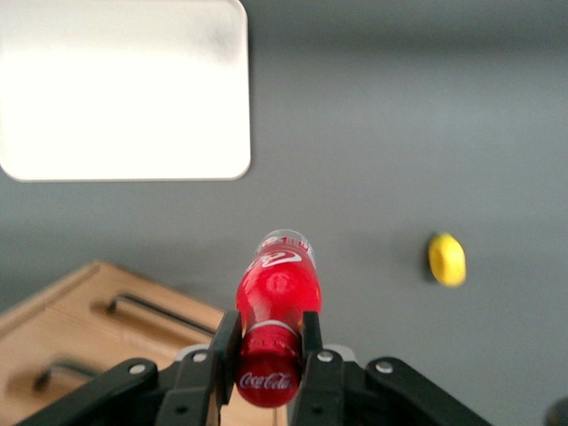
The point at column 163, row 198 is 0 inches above the work surface.
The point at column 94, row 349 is 7 inches above the work surface.
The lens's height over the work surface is 22 inches.
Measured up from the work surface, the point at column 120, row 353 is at 7 inches.
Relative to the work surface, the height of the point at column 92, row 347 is 7 inches.
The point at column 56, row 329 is 7 inches above the work surface.
